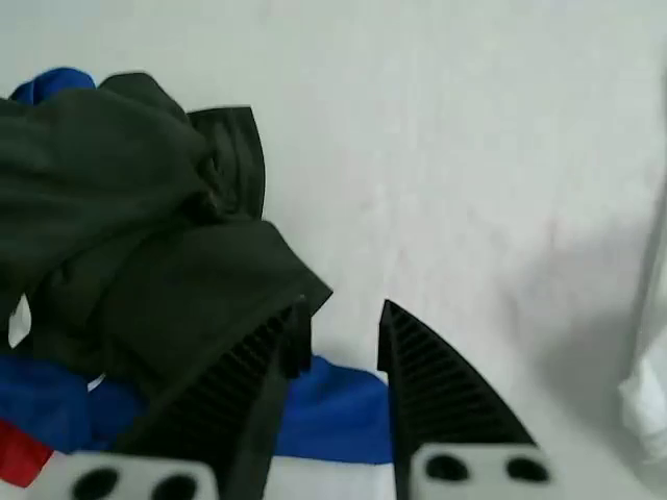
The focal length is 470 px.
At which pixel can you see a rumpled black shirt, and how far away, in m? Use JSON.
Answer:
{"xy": [126, 240], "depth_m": 0.213}

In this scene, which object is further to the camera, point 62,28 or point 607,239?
point 62,28

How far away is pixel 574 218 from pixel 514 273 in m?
0.038

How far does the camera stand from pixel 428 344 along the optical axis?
11.2cm

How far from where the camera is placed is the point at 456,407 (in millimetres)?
90

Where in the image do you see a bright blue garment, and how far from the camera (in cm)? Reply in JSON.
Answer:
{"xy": [335, 410], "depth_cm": 20.0}

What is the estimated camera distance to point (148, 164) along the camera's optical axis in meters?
0.214

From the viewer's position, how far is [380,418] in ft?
0.654

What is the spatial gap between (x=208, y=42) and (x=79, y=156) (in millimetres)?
135

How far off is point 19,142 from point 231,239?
0.321 ft

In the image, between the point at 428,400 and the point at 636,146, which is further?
the point at 636,146

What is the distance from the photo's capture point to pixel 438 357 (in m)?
0.106

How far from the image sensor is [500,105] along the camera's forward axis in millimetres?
250

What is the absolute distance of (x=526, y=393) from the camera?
0.210m

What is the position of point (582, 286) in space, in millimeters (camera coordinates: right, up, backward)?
(116, -19, -213)

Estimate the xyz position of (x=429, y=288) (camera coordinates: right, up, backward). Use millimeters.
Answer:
(51, -21, -228)

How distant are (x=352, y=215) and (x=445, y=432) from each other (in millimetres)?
169

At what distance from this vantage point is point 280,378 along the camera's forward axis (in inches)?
4.54
